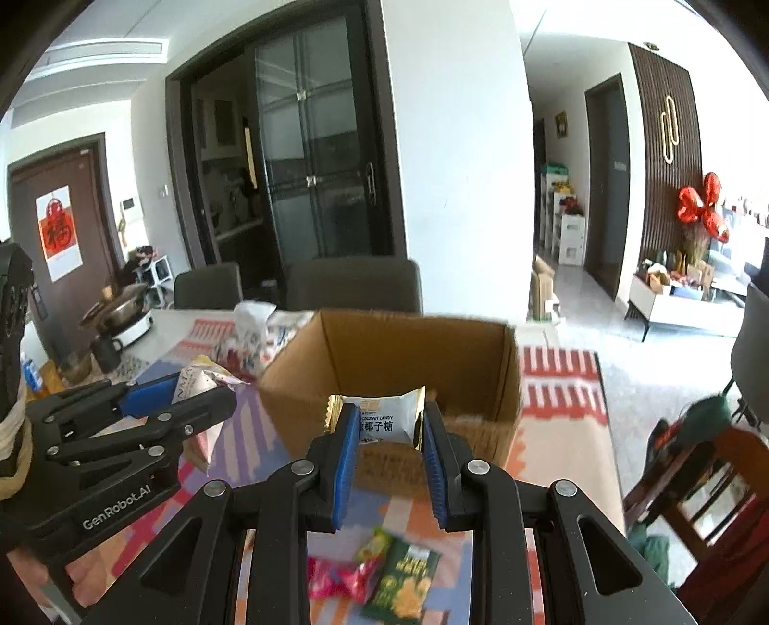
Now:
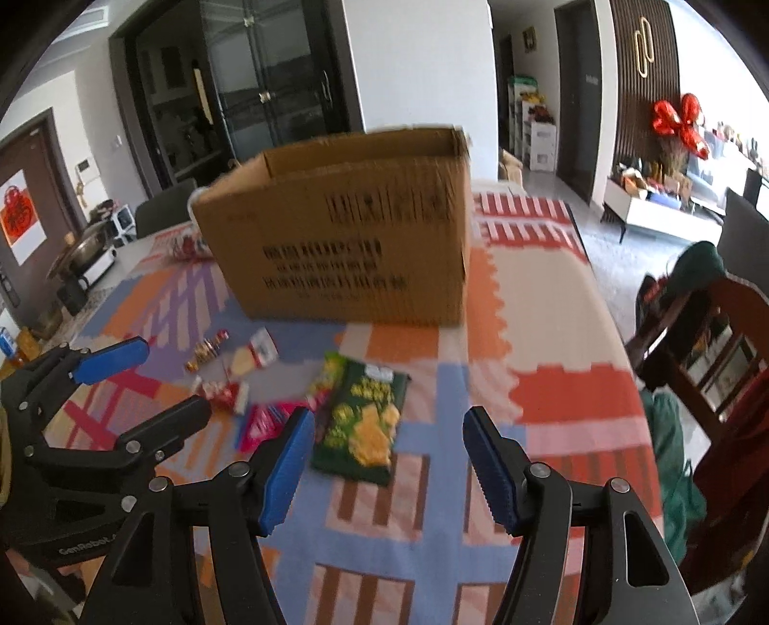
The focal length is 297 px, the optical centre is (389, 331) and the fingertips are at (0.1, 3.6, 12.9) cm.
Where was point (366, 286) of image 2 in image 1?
[411, 471]
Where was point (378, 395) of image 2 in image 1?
[417, 569]
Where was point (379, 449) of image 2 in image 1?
[413, 608]
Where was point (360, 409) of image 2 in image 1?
[402, 580]
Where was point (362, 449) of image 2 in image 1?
[400, 607]
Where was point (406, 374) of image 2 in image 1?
[439, 551]
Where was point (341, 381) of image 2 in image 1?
[387, 554]
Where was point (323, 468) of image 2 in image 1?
[369, 616]
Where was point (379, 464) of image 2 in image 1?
[412, 617]
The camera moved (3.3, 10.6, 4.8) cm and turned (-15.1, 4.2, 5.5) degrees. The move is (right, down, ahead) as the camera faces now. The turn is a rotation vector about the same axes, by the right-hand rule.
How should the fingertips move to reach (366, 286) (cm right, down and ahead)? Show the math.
In image 1: (411, 471)
Lens distortion: too large to triangulate
Depth by eye ≈ 23.8 cm
Right of the camera = (x − centre x) × depth / focal length = (366 − 389) × 23.8 / 297 = -1.8 cm
Down from the camera = (y − centre y) × depth / focal length = (286 − 331) × 23.8 / 297 = -3.6 cm
Offset = (right, down, depth) − fingertips = (-1.8, -3.6, 23.8) − (0.1, 3.6, 12.9) = (-1.9, -7.2, 10.9) cm
Between the fingers? no
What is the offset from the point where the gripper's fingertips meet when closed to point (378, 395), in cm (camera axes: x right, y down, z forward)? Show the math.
In image 1: (417, 569)
Lens distortion: too large to triangulate
Depth by eye ≈ 20.2 cm
Right of the camera = (x − centre x) × depth / focal length = (378 − 389) × 20.2 / 297 = -0.7 cm
Down from the camera = (y − centre y) × depth / focal length = (395 − 331) × 20.2 / 297 = 4.4 cm
Offset = (right, down, depth) − fingertips = (-0.7, 4.4, 20.2) − (0.1, 3.6, 12.9) = (-0.8, 0.8, 7.3) cm
Between the fingers? no
